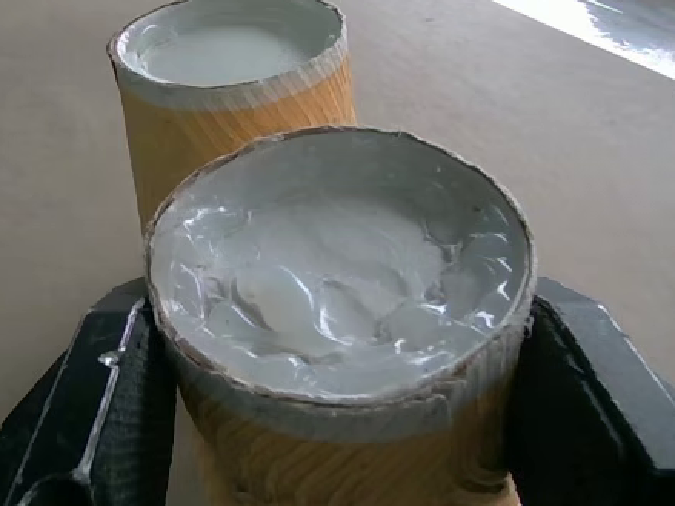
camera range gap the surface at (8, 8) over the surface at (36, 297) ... 180 mm
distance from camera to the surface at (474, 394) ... 73 mm
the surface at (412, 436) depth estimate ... 70 mm
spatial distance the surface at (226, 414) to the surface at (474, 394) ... 29 mm
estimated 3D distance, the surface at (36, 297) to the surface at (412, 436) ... 155 mm
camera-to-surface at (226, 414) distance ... 72 mm
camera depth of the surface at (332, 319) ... 77 mm
